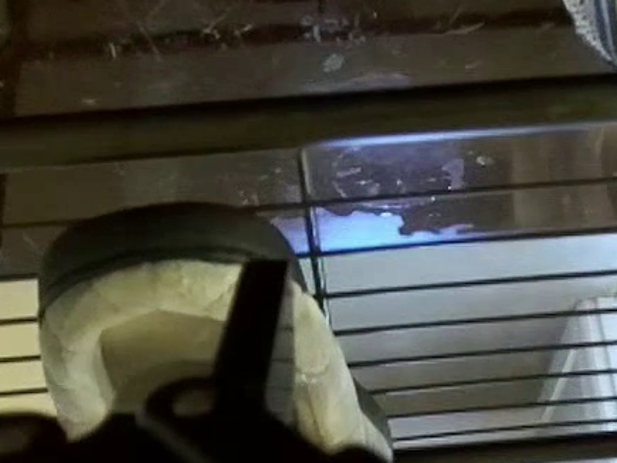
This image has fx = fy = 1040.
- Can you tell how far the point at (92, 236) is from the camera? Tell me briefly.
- Its depth is about 11.5 inches.
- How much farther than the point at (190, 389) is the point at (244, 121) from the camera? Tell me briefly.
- Just about 6.0 inches.
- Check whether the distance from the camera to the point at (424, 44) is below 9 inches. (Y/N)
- N.
